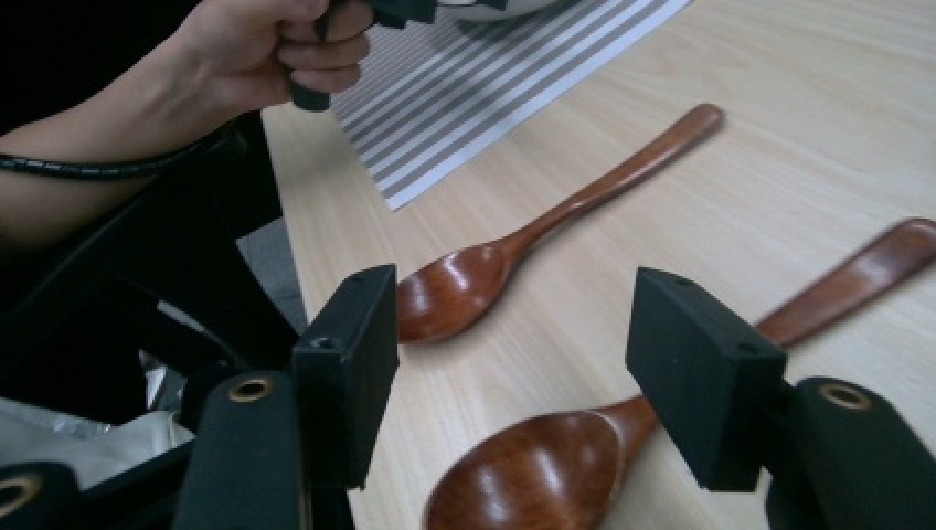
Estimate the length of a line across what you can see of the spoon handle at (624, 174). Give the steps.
Real size ≈ 11.1 cm
Edges: (518, 247), (721, 109)
Apparent size = √((721 - 518)² + (247 - 109)²) = 245 px
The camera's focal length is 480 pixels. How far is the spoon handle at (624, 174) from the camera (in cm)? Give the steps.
Distance from the camera = focal length · real size / apparent size = 480 · 11.1 / 245 = 21.7 cm
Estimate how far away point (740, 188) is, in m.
0.19
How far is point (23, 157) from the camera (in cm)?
31.7
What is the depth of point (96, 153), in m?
0.32
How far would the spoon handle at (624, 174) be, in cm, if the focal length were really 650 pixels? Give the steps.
Distance from the camera = focal length · real size / apparent size = 650 · 11.1 / 245 = 29.4 cm
